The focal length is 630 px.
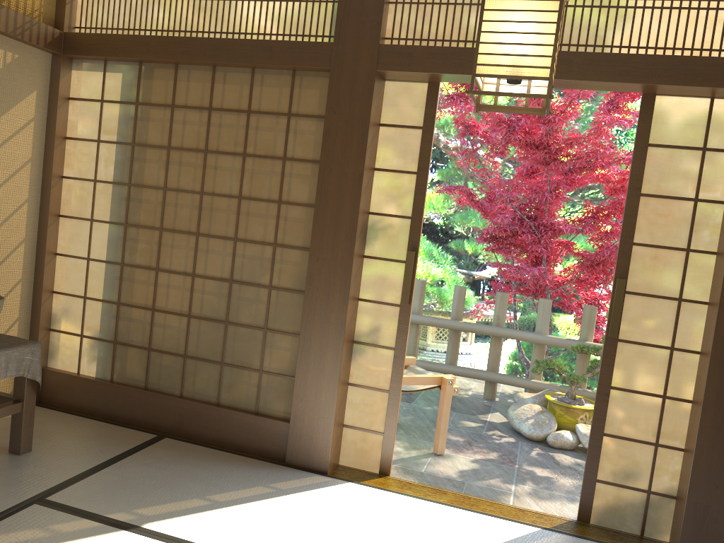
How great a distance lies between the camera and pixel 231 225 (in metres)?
3.71

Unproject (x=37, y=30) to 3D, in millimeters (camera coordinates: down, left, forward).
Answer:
(-1420, 1917, 3699)

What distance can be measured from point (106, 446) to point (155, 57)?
89.1 inches

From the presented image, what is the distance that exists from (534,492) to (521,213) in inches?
122

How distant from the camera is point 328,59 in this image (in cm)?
341

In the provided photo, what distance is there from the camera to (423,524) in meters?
3.04

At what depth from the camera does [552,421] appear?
194 inches

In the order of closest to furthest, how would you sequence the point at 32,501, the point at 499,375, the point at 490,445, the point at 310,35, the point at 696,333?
the point at 32,501
the point at 696,333
the point at 310,35
the point at 490,445
the point at 499,375

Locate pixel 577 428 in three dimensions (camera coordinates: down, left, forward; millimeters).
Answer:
(1201, -1649, 4786)

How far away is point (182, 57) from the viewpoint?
12.0 feet

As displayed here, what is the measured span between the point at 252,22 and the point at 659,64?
2184 mm

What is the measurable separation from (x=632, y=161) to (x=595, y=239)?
3564 millimetres

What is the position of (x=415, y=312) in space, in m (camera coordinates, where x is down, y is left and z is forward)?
(0.41, -0.52, 6.16)

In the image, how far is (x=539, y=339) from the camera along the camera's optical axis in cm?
573

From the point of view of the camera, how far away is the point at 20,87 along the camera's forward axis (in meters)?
3.72

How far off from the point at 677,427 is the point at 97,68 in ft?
12.9

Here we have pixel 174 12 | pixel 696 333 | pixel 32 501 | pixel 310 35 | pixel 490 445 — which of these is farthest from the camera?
pixel 490 445

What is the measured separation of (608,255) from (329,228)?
353 centimetres

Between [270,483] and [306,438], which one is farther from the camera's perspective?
[306,438]

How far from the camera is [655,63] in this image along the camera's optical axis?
2947mm

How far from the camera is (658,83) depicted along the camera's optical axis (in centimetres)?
295

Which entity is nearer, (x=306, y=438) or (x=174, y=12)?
(x=306, y=438)

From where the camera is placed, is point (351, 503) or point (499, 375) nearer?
point (351, 503)
